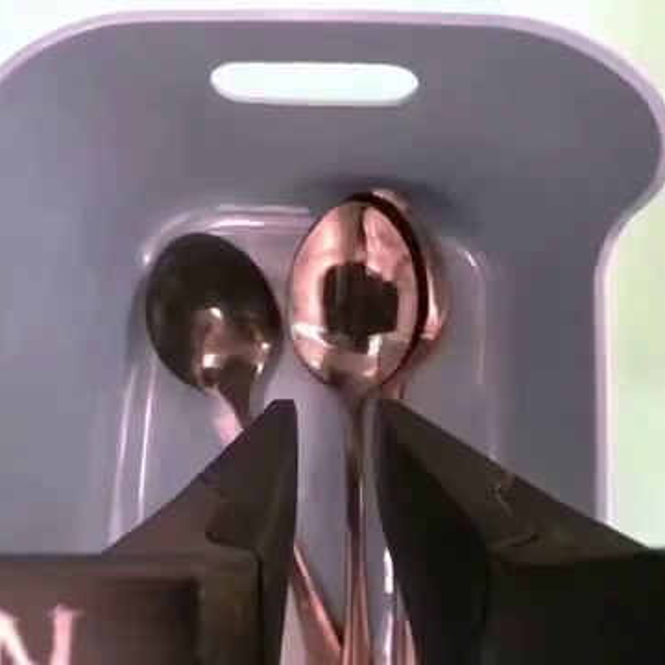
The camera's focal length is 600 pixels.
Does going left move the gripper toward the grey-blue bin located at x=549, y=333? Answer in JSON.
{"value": false}
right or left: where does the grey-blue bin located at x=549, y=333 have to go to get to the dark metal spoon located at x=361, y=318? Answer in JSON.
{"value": "left"}
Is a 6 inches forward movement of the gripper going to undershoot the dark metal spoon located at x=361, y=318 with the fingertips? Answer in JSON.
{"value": false}
